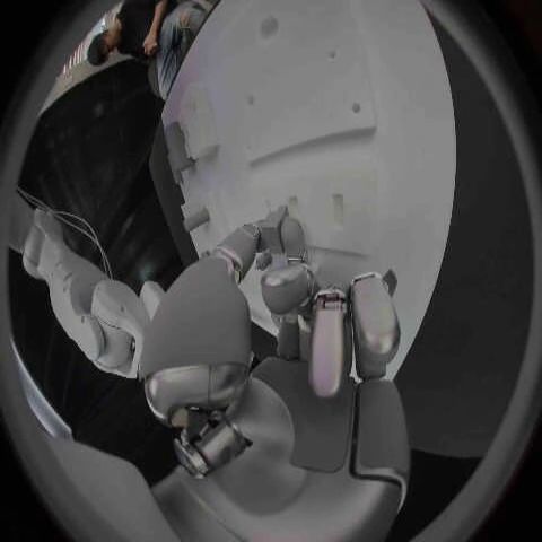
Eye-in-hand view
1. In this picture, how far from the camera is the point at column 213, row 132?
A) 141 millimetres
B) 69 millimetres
A) 141 millimetres
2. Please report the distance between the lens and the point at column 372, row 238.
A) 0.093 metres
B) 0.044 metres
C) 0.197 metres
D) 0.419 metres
A) 0.093 metres
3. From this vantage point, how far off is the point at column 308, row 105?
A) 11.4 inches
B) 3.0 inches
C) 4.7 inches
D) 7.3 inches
B) 3.0 inches
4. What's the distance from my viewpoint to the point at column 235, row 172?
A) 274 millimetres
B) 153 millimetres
B) 153 millimetres
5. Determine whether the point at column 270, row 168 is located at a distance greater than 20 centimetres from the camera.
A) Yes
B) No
B) No
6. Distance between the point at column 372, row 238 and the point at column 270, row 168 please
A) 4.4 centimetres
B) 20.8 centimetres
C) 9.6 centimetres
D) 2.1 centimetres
C) 9.6 centimetres
